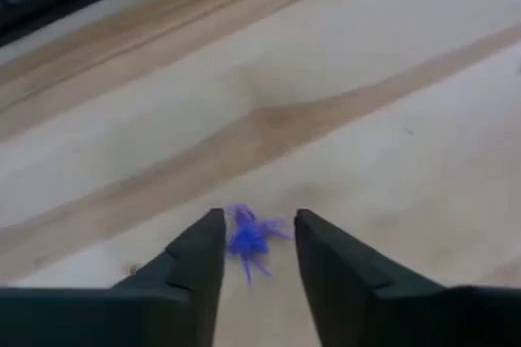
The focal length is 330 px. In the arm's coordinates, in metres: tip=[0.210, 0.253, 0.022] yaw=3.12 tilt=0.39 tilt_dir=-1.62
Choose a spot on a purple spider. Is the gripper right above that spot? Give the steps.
Purple spider: at (250, 240)
Going straight down, the gripper lands at: (257, 217)
Error right in the image ~ -0.004 m
Error up in the image ~ -0.010 m
Image right, in the arm's axes = (cos(yaw), sin(yaw)) = (cos(3.12), sin(3.12)) = (-1.000, 0.022)
Image up, in the arm's axes = (-sin(yaw), cos(yaw)) = (-0.022, -1.000)
Move = error right * image right + error up * image up = -0.004 * (-1.000, 0.022) + (-0.010) * (-0.022, -1.000) = (0.004, 0.010) m
Goal = tip + move = (0.210, 0.253) + (0.004, 0.010) = (0.214, 0.263) m
Length of the move = sqrt(0.004**2 + 0.010**2) = 0.011 m
Lined up (within 0.02 m)? 0.011 < 0.02, so yes
